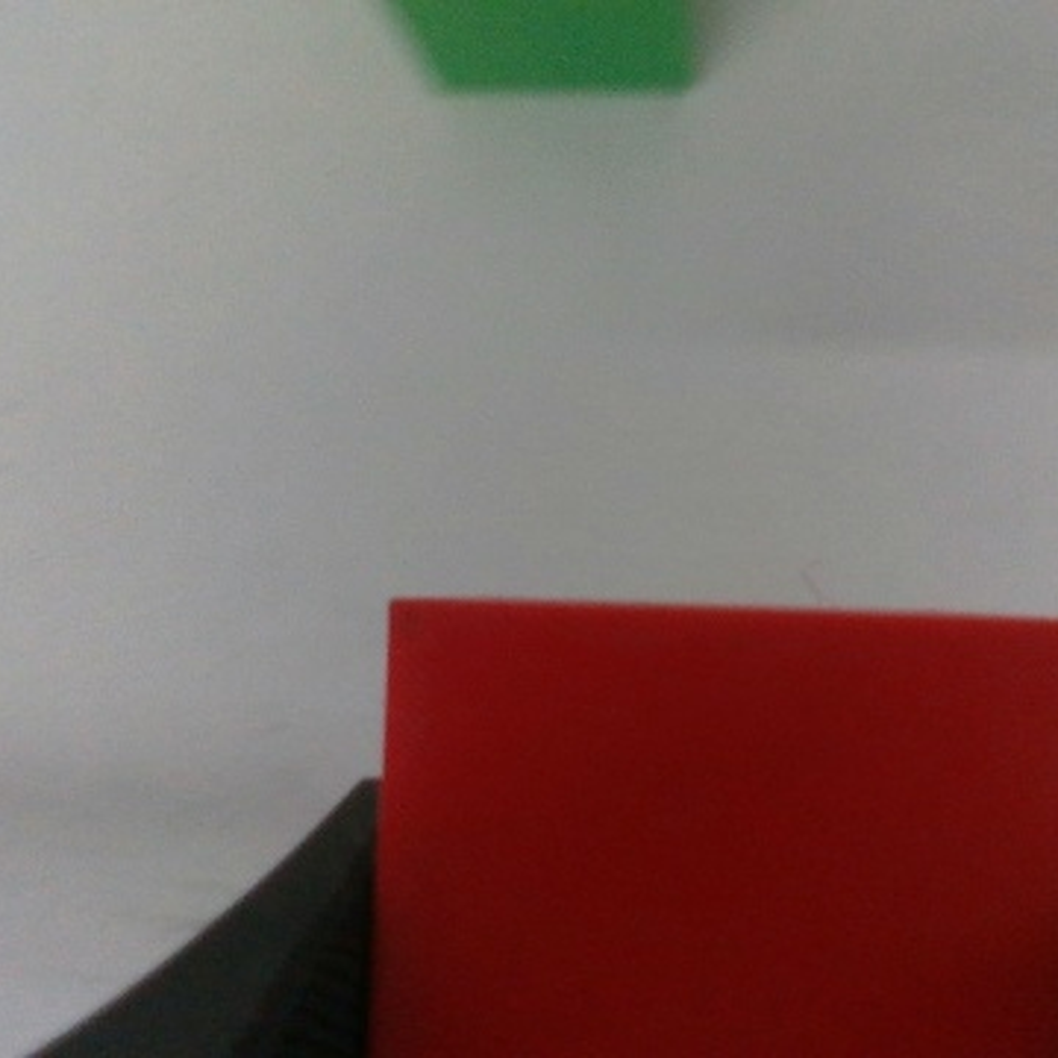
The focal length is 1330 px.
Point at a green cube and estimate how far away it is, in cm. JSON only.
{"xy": [553, 60], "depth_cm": 25.5}
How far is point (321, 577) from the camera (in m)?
0.259
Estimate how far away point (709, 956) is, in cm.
9.7
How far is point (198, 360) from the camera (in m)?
0.264
